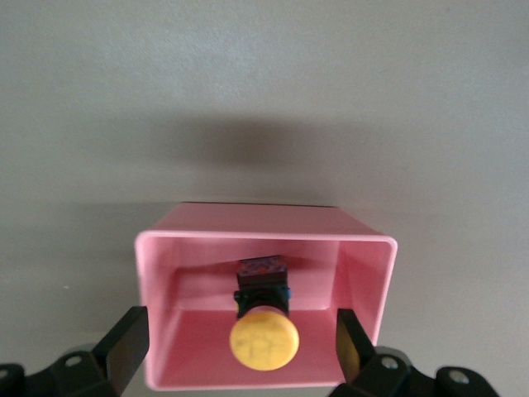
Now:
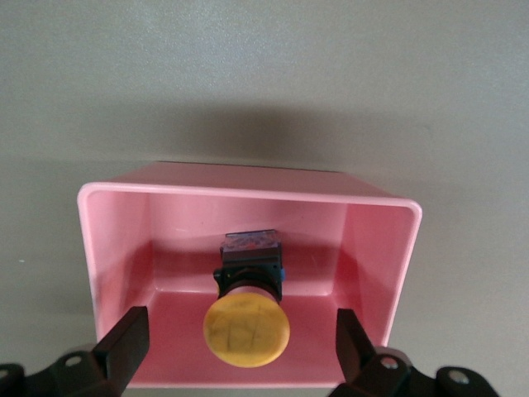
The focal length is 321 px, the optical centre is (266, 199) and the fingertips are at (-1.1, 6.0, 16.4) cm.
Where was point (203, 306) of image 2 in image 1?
[223, 321]
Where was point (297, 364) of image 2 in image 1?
[304, 367]
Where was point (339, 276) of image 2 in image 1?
[335, 293]
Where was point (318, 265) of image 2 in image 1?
[317, 283]
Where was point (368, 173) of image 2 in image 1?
[356, 207]
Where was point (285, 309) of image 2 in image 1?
[294, 323]
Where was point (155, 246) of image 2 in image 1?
[181, 272]
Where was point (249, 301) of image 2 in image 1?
[266, 318]
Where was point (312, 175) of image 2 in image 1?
[311, 213]
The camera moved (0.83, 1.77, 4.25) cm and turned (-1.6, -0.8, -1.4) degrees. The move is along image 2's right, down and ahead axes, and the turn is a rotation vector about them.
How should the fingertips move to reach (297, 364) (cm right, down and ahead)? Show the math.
Match in image 1: (304, 367)
Lens distortion: small
Without the rotation = (304, 367) rotated by (1.6, 0.8, 1.4) degrees = (304, 357)
Shift in x = 304 - 297 = 7 px, too small to triangulate
Depth ≈ 18.1 cm
Right of the camera = (x - centre x) · depth / focal length = (297 - 266) · 18.1 / 321 = 1.7 cm
Down from the camera = (y - centre y) · depth / focal length = (364 - 199) · 18.1 / 321 = 9.3 cm
From the fingertips = (right, down, depth) - fingertips = (1.7, 9.3, 18.1) - (-1.1, 6.0, 16.4) = (2.8, 3.3, 1.7) cm
Would the fingertips close on that exact spot? no
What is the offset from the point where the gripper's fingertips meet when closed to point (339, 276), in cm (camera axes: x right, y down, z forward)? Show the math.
Match in image 1: (335, 293)
Lens distortion: small
Without the rotation = (335, 293) rotated by (1.6, 0.8, 1.4) degrees = (337, 285)
Shift in y = 285 - 276 = 9 px, too small to triangulate
Depth ≈ 22.1 cm
Right of the camera = (x - centre x) · depth / focal length = (339 - 266) · 22.1 / 321 = 5.0 cm
Down from the camera = (y - centre y) · depth / focal length = (276 - 199) · 22.1 / 321 = 5.3 cm
From the fingertips = (right, down, depth) - fingertips = (5.0, 5.3, 22.1) - (-1.1, 6.0, 16.4) = (6.1, -0.7, 5.7) cm
Would the fingertips close on that exact spot? no
